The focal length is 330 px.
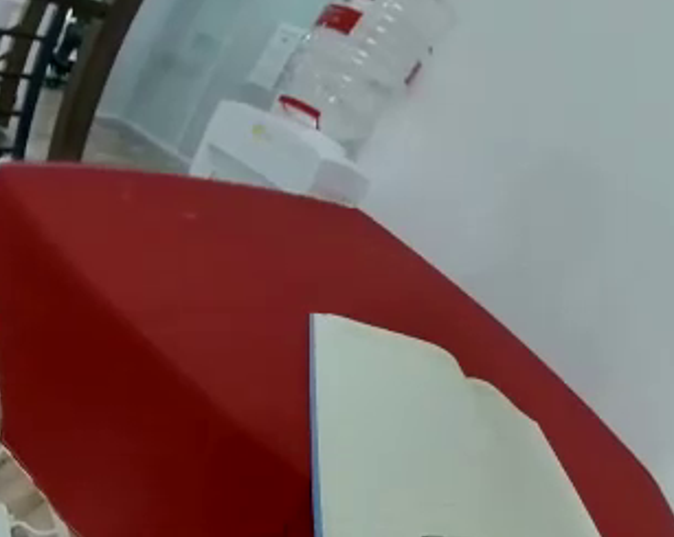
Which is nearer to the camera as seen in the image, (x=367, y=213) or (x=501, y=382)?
(x=501, y=382)

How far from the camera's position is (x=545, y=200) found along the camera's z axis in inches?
29.49

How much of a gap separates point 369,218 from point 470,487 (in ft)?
2.573

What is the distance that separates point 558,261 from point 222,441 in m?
0.859

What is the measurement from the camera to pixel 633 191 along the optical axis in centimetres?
66.2

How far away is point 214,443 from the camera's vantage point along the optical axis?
12.3cm

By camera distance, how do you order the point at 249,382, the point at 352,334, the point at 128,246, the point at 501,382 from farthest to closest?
the point at 501,382 > the point at 352,334 > the point at 128,246 > the point at 249,382

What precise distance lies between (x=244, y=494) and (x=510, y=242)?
833mm

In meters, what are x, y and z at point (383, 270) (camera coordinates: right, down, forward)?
(0.067, 0.002, 0.490)

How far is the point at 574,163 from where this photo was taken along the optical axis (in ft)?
2.356

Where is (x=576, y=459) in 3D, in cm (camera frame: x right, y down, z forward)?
(31.7, 22.6, 31.9)

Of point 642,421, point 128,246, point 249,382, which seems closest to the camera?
point 249,382

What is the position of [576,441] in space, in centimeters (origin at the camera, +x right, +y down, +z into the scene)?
(36.3, 23.4, 37.7)

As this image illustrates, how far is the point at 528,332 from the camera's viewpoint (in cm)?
77.1

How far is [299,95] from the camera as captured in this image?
2.412 ft

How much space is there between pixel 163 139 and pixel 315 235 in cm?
459.3

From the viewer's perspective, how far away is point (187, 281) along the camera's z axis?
197 mm

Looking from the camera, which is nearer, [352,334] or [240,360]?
[240,360]

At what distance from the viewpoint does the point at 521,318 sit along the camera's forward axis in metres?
0.779

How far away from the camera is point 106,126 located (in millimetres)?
3807

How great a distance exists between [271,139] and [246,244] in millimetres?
468

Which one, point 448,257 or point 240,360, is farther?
point 448,257

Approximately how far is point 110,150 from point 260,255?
3747 mm
